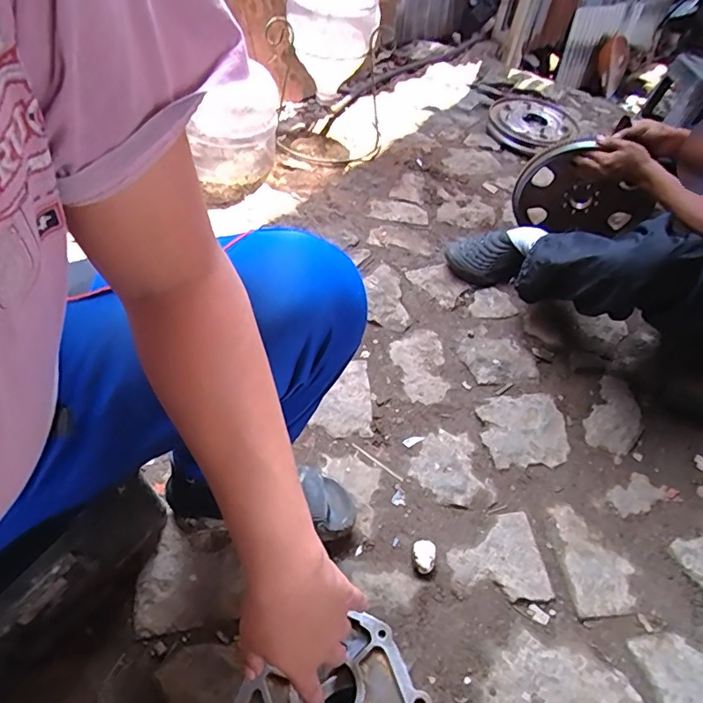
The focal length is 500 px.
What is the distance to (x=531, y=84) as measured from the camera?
1.872 m

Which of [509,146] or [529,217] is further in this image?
[509,146]

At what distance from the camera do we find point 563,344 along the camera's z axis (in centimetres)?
112.5

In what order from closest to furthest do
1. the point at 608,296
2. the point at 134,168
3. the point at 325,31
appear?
the point at 134,168 < the point at 608,296 < the point at 325,31

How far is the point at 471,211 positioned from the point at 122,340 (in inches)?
45.46

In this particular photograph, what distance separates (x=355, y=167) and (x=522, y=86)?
908 mm

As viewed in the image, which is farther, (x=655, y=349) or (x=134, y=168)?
(x=655, y=349)

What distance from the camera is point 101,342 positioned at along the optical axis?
0.431 m

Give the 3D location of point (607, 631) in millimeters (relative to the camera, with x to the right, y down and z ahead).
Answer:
(395, 433, 771)

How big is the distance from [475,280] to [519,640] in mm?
762

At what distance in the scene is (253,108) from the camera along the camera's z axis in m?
1.301

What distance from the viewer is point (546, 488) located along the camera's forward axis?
3.047 feet

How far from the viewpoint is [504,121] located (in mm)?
1612

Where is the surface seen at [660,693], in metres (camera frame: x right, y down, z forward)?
(0.447, 0.495, 0.722)

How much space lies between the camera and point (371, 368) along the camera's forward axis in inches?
41.29

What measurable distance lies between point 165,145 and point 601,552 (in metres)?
0.908

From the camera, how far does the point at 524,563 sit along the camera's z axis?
2.701 ft

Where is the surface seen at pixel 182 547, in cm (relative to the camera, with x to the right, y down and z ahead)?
(-26.1, 30.1, 76.8)

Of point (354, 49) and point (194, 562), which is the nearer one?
point (194, 562)

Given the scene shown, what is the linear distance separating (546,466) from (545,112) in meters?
1.249

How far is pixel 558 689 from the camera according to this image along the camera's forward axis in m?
0.710

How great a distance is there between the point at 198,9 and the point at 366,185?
3.826 ft

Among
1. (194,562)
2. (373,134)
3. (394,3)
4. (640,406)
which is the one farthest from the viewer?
(394,3)
